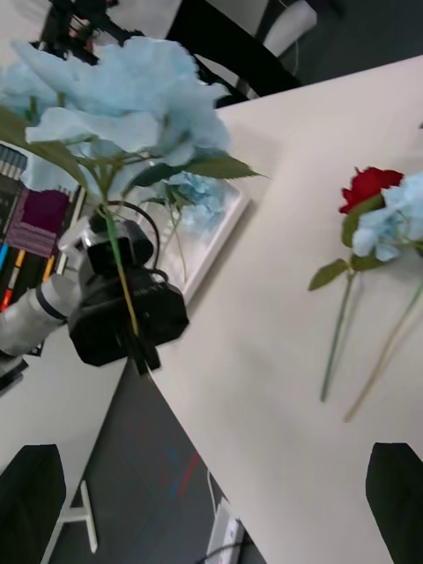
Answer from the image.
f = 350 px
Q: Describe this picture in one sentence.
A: Artificial-looking pale blue flowers and a red one are seen around white tables, with a robot arm and its black gripper holding or close to one of the blue flowers.
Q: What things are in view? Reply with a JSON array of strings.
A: ["pale blue flowers", "red flower", "green leaves", "robot arm", "black gripper", "white tables", "white tray", "colored pens or pencils", "dark floor"]
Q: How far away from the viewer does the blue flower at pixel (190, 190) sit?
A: 74.9 centimeters or so.
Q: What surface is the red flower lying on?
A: A white tabletop
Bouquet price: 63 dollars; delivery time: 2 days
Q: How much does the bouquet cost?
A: The bouquet costs 63 dollars.
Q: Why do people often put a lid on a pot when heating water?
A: A lid keeps heat in, so the water boils faster.
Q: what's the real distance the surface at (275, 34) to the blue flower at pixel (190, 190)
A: The distance is about 191.6 centimeters.
